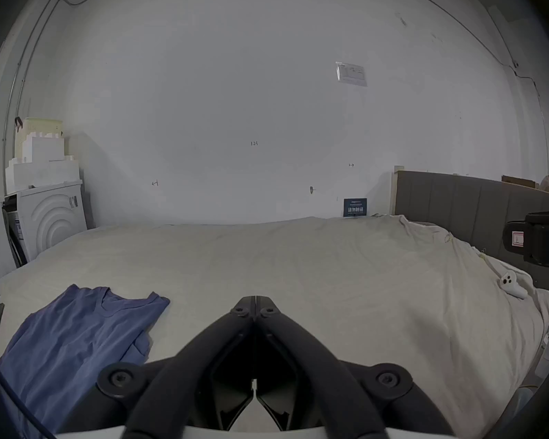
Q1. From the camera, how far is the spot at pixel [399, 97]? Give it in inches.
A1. About 42.2 in.

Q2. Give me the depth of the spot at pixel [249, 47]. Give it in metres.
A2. About 0.906 m.

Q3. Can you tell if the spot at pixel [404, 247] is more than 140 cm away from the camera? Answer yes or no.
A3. No.

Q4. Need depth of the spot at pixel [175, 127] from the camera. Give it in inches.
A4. About 39.2 in.

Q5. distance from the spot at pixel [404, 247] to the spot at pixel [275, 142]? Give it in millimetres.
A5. About 870 mm.

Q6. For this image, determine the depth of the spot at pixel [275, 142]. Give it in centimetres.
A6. About 108.7 cm.

